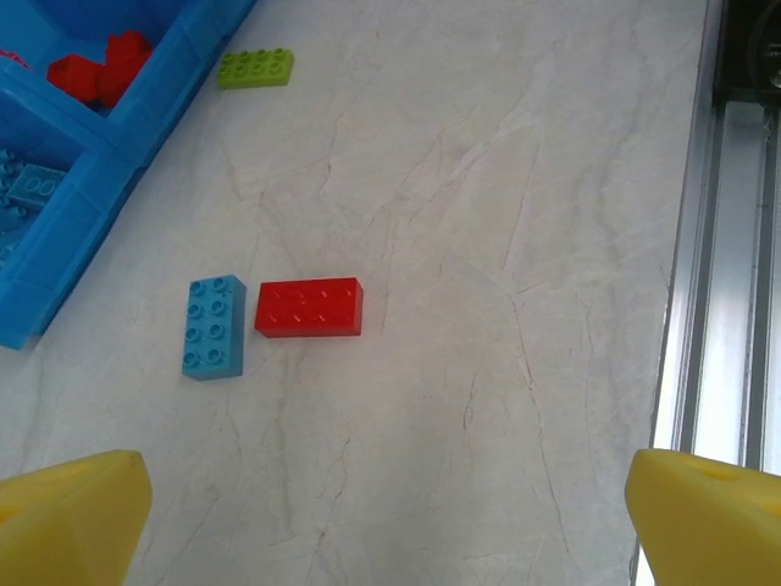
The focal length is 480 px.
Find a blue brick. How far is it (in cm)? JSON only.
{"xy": [215, 326], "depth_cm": 29.9}
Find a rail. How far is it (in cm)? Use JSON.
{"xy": [719, 243], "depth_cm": 28.0}
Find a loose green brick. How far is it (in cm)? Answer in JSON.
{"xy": [255, 67], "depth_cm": 40.3}
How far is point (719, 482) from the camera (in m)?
0.074
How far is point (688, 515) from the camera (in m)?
0.076
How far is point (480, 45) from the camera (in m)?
0.377
